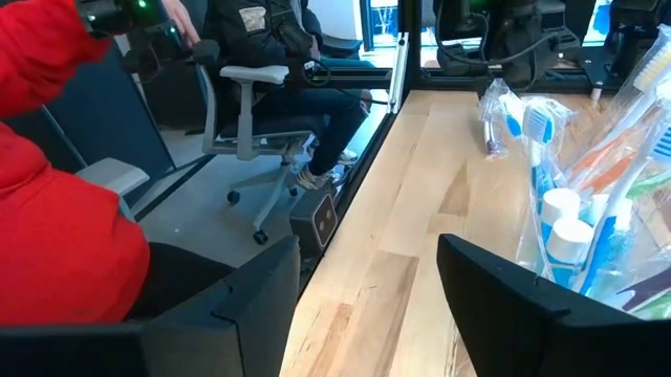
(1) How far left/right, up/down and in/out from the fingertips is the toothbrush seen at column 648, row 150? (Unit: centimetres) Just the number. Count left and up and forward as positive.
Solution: (-16.1, +1.0, +8.8)
